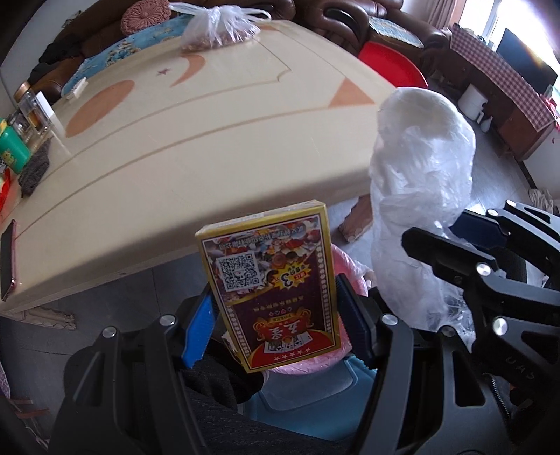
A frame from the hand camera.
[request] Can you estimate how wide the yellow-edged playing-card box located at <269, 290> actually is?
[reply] 57 millimeters
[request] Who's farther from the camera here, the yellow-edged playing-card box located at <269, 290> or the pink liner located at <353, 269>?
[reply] the pink liner
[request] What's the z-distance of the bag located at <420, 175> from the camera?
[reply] 95 millimeters
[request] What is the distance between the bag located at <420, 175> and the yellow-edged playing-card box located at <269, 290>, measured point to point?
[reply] 97 millimeters
